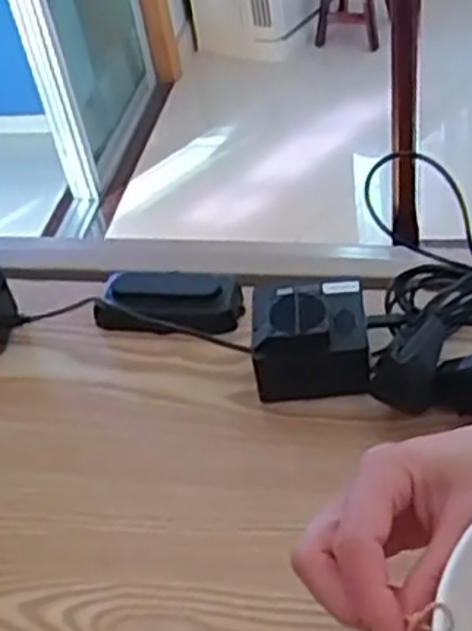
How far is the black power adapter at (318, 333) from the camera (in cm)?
57.9
